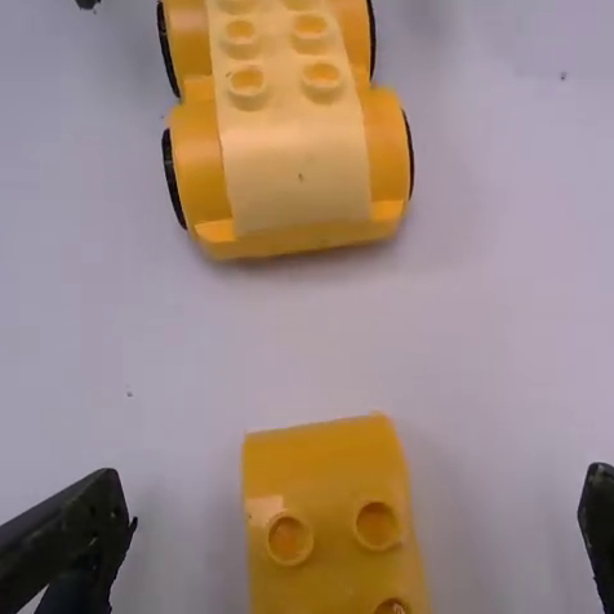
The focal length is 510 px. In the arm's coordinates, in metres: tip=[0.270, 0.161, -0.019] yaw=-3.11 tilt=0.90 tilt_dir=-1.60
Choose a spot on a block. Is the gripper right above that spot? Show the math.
Block: at (329, 498)
Spot straight below the gripper: (354, 495)
Error right in the picture ≈ -0.005 m
Error up in the picture ≈ 0.000 m
Picture right, in the arm's axes = (cos(yaw), sin(yaw)) = (cos(-3.11), sin(-3.11)) = (-1.000, -0.032)
Picture up, in the arm's axes = (-sin(yaw), cos(yaw)) = (0.032, -1.000)
Move = error right × picture right + error up × picture up = -0.005 × (-1.000, -0.032) + 0.000 × (0.032, -1.000) = (0.005, 0.000) m
Goal = tip + move = (0.270, 0.161) + (0.005, 0.000) = (0.275, 0.161) m
Distance to move = √(0.005² + 0.000²) = 0.005 m
Lined up (within 0.02 m)? 0.005 < 0.02, so yes
